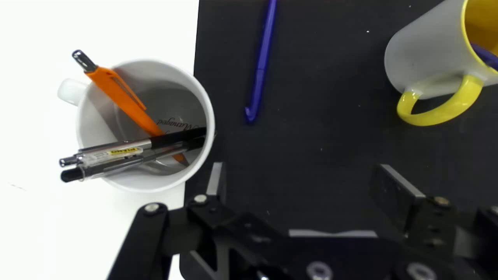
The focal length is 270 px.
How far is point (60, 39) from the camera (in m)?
0.265
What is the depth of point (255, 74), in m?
0.273
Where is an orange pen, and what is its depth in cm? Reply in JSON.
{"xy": [104, 77], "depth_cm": 16.1}
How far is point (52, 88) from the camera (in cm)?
26.3
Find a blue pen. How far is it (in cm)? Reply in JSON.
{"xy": [251, 110], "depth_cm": 27.0}
